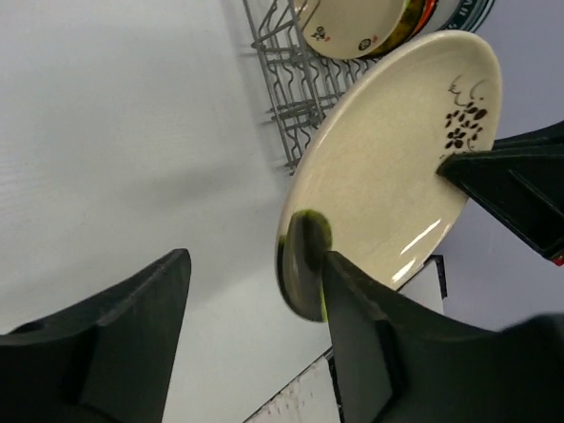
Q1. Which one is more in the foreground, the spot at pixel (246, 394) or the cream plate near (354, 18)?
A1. The spot at pixel (246, 394).

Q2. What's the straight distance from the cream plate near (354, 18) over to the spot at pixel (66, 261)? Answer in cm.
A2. Roughly 43.7 cm.

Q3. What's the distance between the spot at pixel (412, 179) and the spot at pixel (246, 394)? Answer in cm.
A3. Roughly 32.5 cm.

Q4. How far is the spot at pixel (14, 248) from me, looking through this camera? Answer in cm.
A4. Roughly 26.7 cm.

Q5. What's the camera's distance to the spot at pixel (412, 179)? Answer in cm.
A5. Roughly 20.9 cm.

